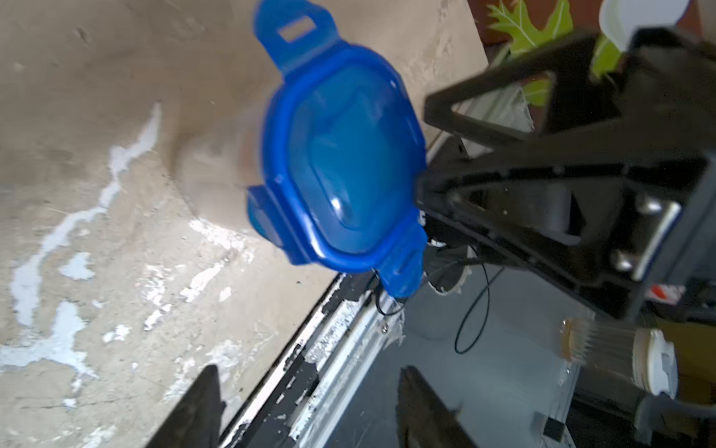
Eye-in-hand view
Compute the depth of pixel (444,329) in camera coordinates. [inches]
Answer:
18
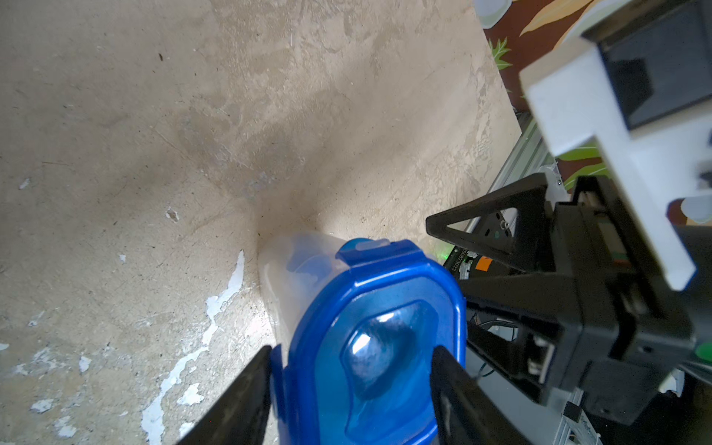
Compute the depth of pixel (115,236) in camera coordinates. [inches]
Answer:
6
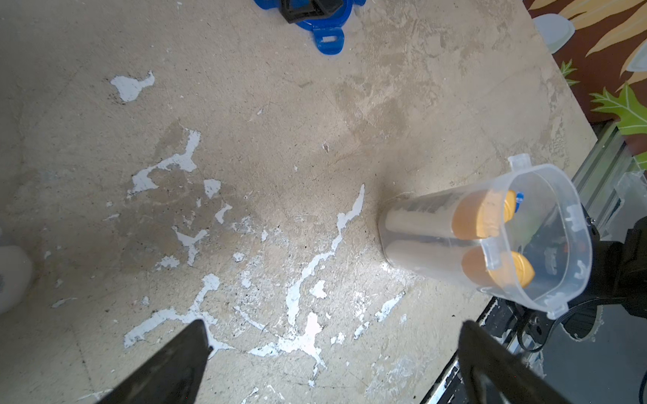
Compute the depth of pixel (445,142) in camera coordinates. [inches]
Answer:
12
